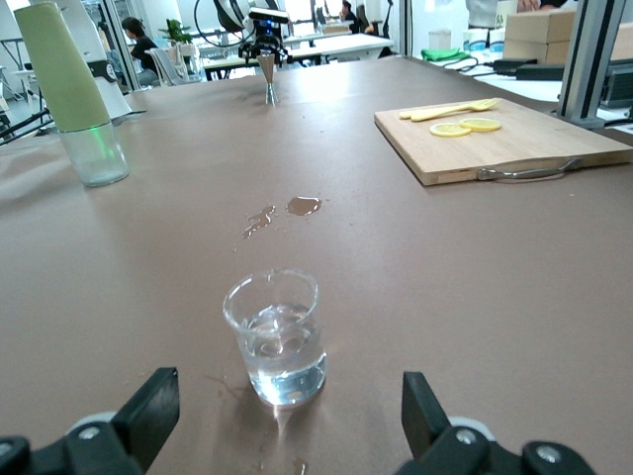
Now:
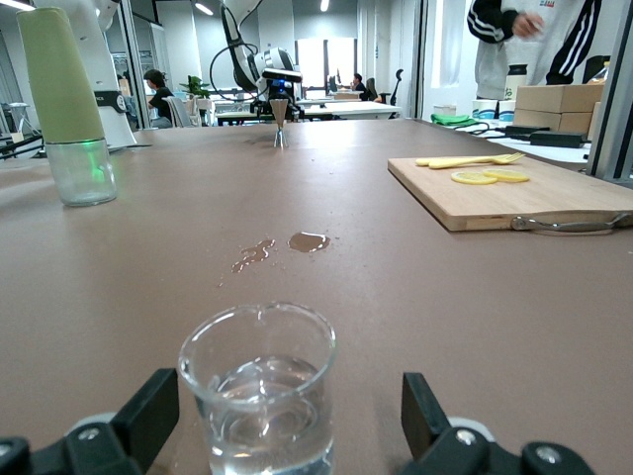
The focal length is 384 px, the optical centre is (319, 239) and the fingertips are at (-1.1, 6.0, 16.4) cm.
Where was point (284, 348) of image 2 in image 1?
[287, 298]
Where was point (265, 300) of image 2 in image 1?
[272, 262]
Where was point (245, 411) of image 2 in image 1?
[266, 337]
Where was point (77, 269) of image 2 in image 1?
[116, 247]
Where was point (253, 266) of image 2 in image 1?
[259, 232]
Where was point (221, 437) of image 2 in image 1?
[253, 354]
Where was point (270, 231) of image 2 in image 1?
[270, 197]
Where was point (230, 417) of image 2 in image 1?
[258, 342]
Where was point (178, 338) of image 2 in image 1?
[212, 299]
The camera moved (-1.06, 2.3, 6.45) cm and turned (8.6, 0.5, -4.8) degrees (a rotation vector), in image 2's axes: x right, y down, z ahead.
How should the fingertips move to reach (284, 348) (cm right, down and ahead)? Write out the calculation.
Match in image 1: (287, 298)
Lens distortion: small
Corrected for the turn = (287, 298) rotated by (-8.6, -0.5, 4.8) degrees = (275, 356)
Disparity in x = 275 - 284 = -9 px, too small to triangulate
Depth ≈ 21.0 cm
Right of the camera = (x - centre x) * depth / focal length = (284 - 319) * 21.0 / 384 = -1.9 cm
Down from the camera = (y - centre y) * depth / focal length = (348 - 239) * 21.0 / 384 = 6.0 cm
Offset = (right, down, depth) - fingertips = (-1.9, 6.0, 21.0) - (-1.1, 6.0, 16.4) = (-0.8, 0.0, 4.6) cm
Between the fingers? no
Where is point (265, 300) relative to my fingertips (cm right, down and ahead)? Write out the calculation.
Match in image 1: (272, 262)
Lens distortion: small, but the point shifts too little to triangulate reliably
Depth ≈ 26.3 cm
Right of the camera = (x - centre x) * depth / focal length = (265 - 319) * 26.3 / 384 = -3.7 cm
Down from the camera = (y - centre y) * depth / focal length = (300 - 239) * 26.3 / 384 = 4.2 cm
Offset = (right, down, depth) - fingertips = (-3.7, 4.2, 26.3) - (-1.1, 6.0, 16.4) = (-2.6, -1.8, 9.9) cm
Between the fingers? no
